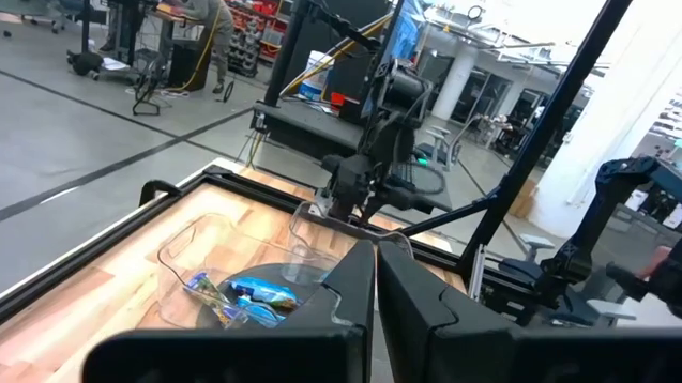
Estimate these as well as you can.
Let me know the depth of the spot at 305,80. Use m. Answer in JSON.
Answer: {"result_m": 1.58}
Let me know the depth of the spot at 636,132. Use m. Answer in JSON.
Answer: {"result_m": 3.33}
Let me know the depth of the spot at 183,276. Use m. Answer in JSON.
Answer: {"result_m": 0.58}
